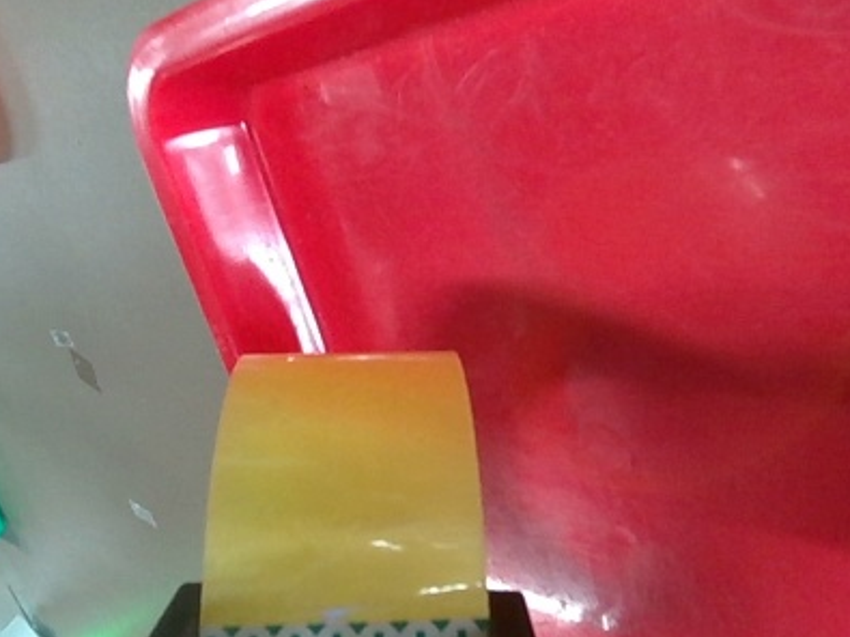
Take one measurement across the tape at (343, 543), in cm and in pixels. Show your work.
Actual size ≈ 4.9 cm
Opposite edges: (201, 602), (487, 597)
Size in pixels = √((487 − 201)² + (602 − 597)²) = 286 px
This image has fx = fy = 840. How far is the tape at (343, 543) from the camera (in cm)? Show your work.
Depth = focal length × actual size ÷ size in pixels = 840 × 4.9 ÷ 286 = 14.4 cm
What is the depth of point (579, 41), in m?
0.17
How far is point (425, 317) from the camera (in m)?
0.25
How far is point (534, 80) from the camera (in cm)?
18.6
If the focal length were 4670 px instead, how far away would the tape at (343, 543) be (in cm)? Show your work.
Depth = focal length × actual size ÷ size in pixels = 4670 × 4.9 ÷ 286 = 80.0 cm
